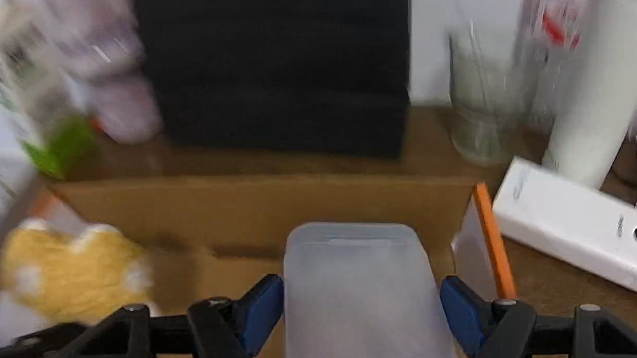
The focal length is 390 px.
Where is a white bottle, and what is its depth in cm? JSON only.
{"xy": [617, 76], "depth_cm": 23.7}
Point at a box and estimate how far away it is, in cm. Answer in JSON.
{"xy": [259, 203], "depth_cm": 25.6}
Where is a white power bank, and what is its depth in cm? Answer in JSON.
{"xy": [581, 233], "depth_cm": 26.2}
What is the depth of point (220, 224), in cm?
27.2
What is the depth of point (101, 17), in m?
0.290
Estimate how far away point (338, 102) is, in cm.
33.6
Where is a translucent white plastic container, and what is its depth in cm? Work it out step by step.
Pixel: (362, 295)
Edge pixels: (284, 307), (443, 310)
Size in pixels = sqrt((443 - 284)^2 + (310 - 307)^2) = 159 px
True size: about 5.5 cm
Depth = focal length * true size / size in pixels = 390 * 5.5 / 159 = 13.5 cm
